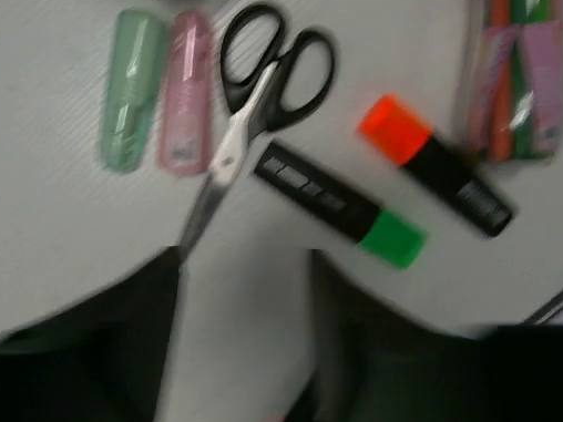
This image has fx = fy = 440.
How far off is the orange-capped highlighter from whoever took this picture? 0.245 meters
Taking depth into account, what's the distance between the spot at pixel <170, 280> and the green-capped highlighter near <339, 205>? 0.134 meters
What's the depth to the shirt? no shirt visible
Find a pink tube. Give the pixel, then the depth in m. <517, 51>, 0.214 meters
